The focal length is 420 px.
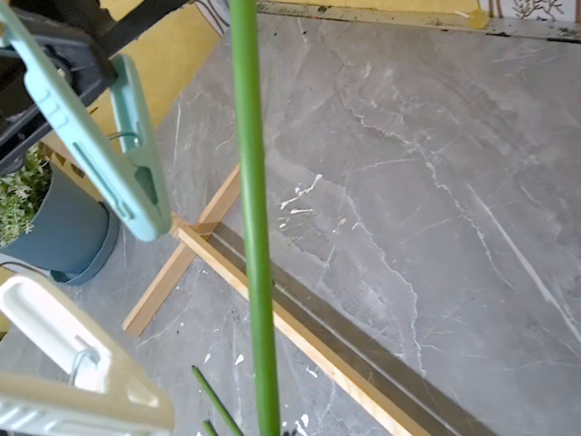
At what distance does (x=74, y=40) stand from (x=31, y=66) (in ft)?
0.06

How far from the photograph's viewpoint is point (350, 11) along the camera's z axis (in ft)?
2.05

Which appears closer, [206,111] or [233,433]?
[233,433]

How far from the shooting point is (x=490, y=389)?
0.33 metres

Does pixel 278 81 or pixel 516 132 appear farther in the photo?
pixel 278 81

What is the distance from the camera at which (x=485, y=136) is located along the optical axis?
43.0 centimetres

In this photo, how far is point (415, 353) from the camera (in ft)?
1.19

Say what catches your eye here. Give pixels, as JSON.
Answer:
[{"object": "teal peg", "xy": [101, 162]}]

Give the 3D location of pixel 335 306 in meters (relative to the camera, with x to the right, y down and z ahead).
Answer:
(0.044, 0.082, 0.417)

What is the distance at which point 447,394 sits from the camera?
1.113ft

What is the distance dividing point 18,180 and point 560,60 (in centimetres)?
63.5

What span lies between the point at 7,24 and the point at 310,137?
1.424ft

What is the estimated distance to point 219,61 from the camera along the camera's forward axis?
731mm

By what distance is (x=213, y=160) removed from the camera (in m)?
0.61

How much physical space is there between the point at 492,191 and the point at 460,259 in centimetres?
6.8

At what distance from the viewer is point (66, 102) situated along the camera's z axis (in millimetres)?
132

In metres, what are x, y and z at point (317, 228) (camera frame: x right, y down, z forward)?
(0.029, 0.011, 0.470)

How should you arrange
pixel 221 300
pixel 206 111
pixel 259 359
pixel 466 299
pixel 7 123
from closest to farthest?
pixel 259 359 → pixel 7 123 → pixel 466 299 → pixel 221 300 → pixel 206 111
